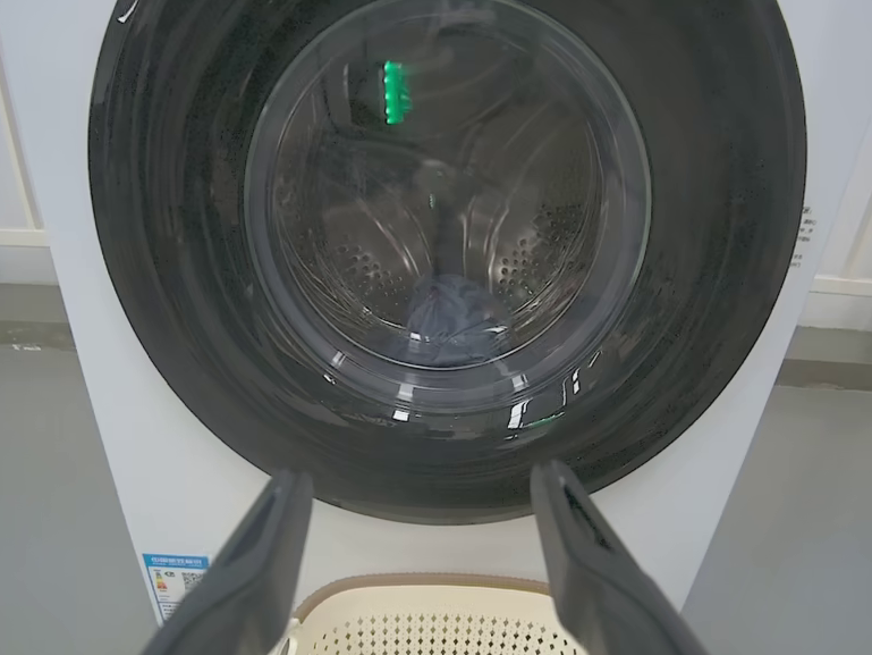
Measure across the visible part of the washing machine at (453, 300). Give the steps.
Physical span: about 58.3 cm
Endpoints: (65, 300), (803, 300)
Apparent span = 803 - 65 = 738 px
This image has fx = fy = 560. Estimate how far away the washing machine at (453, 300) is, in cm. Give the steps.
Distance = focal length * physical span / apparent span = 560 * 58.3 / 738 = 44.2 cm
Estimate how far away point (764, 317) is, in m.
0.397
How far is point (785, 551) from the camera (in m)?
0.789
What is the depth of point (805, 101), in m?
0.369
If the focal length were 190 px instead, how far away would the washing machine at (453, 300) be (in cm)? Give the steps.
Distance = focal length * physical span / apparent span = 190 * 58.3 / 738 = 15.0 cm
